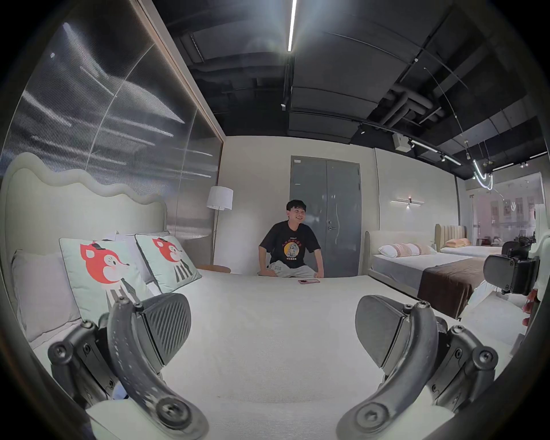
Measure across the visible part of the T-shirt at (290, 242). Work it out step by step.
Physical size ≈ 52.9 cm
Endpoints: (273, 262), (307, 225)
Size in the image = √((307 − 273)² + (262 − 225)²) = 50 px
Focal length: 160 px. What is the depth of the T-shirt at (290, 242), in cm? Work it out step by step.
Distance from the camera = focal length × physical size ÷ size in the image = 160 × 52.9 ÷ 50 = 169.3 cm
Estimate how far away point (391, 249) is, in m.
2.357
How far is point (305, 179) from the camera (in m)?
2.958
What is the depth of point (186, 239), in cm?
195.3
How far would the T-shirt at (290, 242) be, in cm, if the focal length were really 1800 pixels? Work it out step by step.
Distance from the camera = focal length × physical size ÷ size in the image = 1800 × 52.9 ÷ 50 = 1904.4 cm
